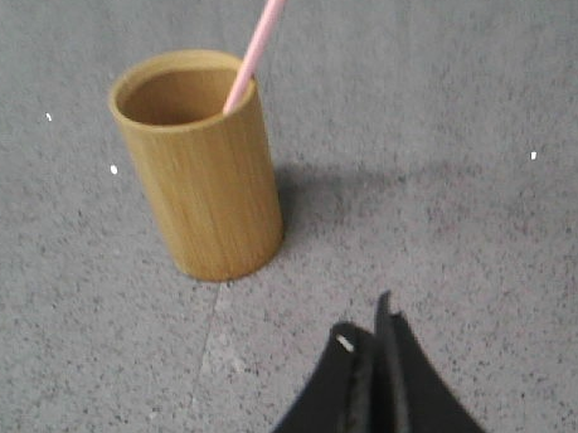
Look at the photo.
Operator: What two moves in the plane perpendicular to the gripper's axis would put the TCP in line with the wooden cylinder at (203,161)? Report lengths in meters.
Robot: Go 0.091 meters to the left and 0.031 meters down.
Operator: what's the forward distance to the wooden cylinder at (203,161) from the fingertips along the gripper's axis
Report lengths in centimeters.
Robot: About 22.9 centimeters.
